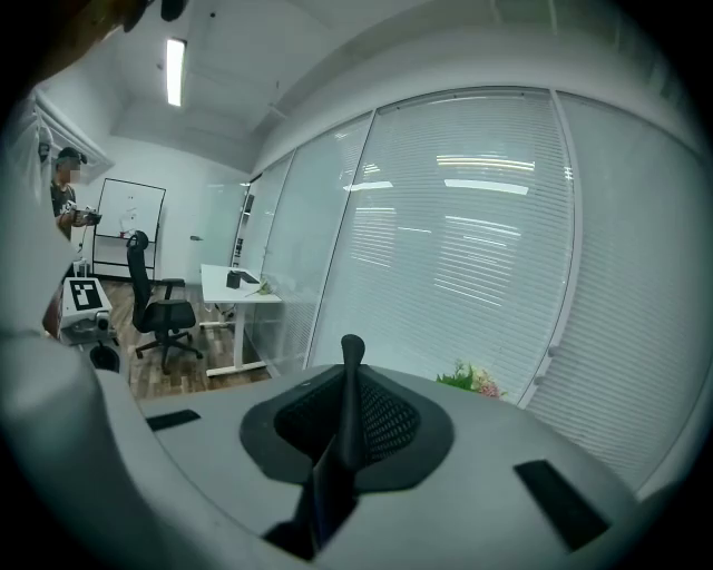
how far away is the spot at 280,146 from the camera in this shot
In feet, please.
7.0 feet

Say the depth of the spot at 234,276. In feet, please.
4.3 feet

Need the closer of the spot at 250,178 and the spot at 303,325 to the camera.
the spot at 303,325

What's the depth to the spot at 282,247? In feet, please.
5.0 feet

